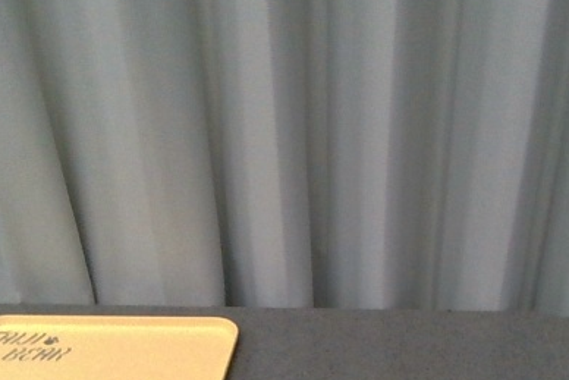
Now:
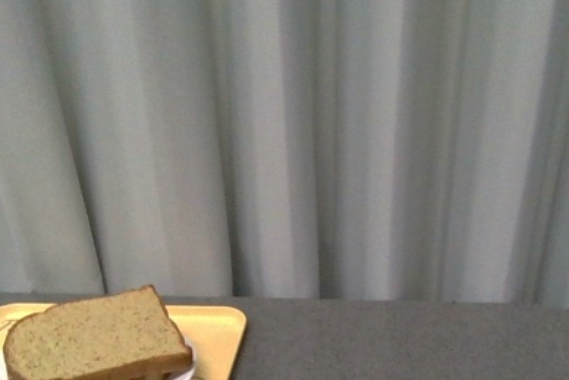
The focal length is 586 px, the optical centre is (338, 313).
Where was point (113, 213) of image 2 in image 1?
[102, 222]
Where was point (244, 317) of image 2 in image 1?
[235, 328]
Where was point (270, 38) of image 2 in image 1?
[260, 45]
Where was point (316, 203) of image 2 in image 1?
[308, 210]
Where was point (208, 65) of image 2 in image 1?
[198, 72]
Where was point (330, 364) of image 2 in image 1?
[324, 375]
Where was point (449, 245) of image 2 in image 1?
[444, 253]
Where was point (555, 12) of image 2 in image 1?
[549, 17]
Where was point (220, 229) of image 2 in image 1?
[212, 238]
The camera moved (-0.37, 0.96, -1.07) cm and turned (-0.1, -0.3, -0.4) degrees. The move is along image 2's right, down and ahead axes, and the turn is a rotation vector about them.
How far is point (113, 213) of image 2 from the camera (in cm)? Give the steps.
In image 1: (102, 222)
Lens distortion: small
Corrected for the turn = (102, 222) rotated by (0.1, 0.3, 0.4) degrees = (106, 220)
Shift in x = 106 - 113 = -7 px, too small to triangulate
Estimated depth ≈ 69.9 cm
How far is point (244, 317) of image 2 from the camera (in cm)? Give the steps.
In image 1: (235, 328)
Lens distortion: small
Corrected for the turn = (235, 328) rotated by (0.1, 0.3, 0.4) degrees = (238, 326)
Shift in y = 326 - 317 = 9 px, too small to triangulate
Estimated depth ≈ 67.5 cm
